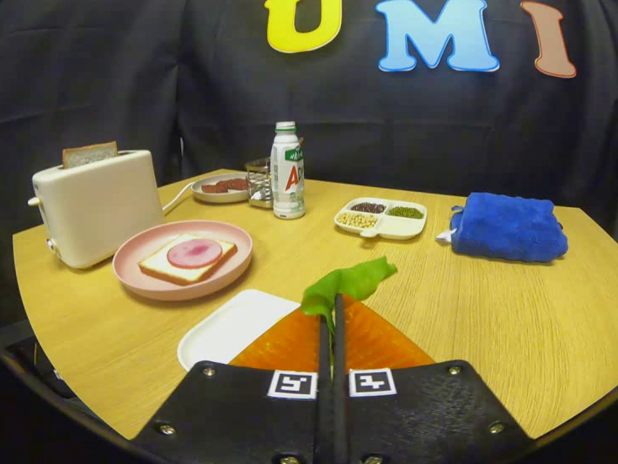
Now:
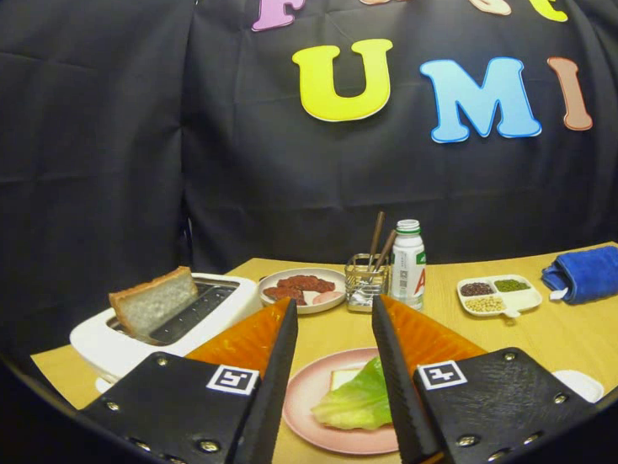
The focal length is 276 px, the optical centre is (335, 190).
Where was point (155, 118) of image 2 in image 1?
[155, 58]
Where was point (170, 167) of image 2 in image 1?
[166, 96]
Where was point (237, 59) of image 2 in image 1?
[222, 8]
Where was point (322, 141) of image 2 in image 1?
[281, 69]
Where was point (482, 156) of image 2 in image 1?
[432, 87]
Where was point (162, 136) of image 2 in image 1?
[160, 72]
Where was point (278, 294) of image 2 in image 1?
[211, 189]
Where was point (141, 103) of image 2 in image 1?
[143, 47]
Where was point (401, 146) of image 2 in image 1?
[349, 74]
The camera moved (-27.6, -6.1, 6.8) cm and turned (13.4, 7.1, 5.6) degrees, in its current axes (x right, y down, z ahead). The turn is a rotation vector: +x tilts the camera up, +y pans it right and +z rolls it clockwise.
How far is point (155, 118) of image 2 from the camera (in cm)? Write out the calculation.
Match in image 1: (155, 58)
Lens distortion: too large to triangulate
Depth: about 77.3 cm
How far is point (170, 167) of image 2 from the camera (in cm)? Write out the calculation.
Match in image 1: (166, 96)
Lens distortion: too large to triangulate
Depth: about 85.1 cm
